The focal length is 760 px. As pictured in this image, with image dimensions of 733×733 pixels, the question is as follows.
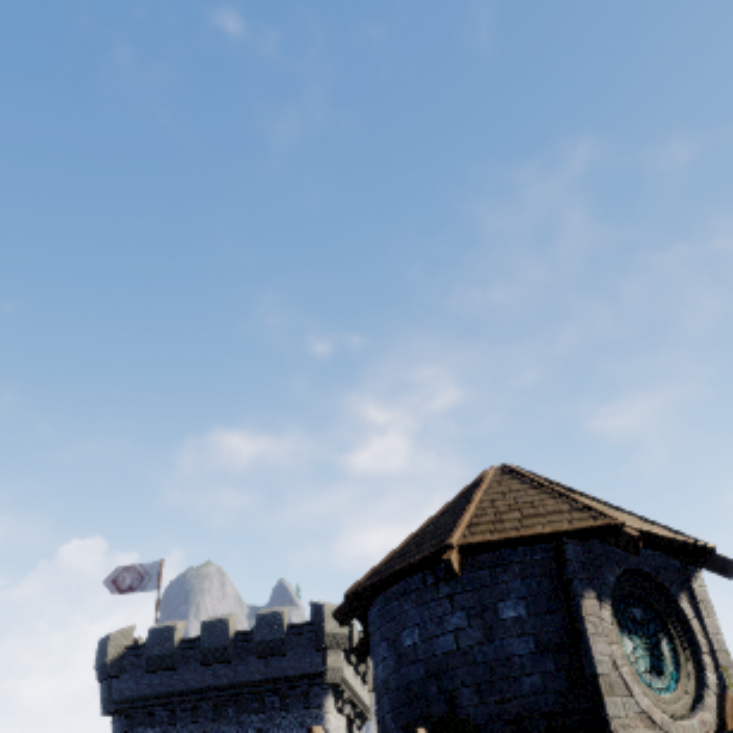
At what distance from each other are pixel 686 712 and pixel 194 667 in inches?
1162

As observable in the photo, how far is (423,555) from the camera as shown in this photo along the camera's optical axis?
1182cm

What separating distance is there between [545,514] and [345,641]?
1059 inches

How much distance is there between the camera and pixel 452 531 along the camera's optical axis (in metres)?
12.1

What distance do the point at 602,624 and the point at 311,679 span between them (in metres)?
27.6

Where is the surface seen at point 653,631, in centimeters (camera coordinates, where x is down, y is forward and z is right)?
(415, 1212, 435)

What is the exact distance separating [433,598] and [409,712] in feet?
5.09

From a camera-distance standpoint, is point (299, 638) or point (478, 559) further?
point (299, 638)

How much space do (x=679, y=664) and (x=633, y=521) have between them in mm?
2080

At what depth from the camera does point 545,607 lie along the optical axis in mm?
11118

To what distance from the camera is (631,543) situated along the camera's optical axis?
1099 cm

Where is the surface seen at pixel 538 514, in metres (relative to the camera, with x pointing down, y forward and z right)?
(2.45, 12.22, 2.68)

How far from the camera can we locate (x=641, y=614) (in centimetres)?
1214

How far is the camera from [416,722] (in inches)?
448

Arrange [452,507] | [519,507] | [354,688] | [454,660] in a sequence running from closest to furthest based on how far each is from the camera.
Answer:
[454,660], [519,507], [452,507], [354,688]

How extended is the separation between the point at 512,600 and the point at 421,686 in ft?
5.90

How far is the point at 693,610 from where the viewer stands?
41.7ft

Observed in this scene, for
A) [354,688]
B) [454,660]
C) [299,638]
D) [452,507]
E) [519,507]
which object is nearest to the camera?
[454,660]

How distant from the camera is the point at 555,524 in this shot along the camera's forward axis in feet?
38.3

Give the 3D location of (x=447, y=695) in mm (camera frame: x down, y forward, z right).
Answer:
(4642, 11141, 1123)

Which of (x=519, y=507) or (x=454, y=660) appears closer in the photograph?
(x=454, y=660)

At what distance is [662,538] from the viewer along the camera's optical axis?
11.9 meters
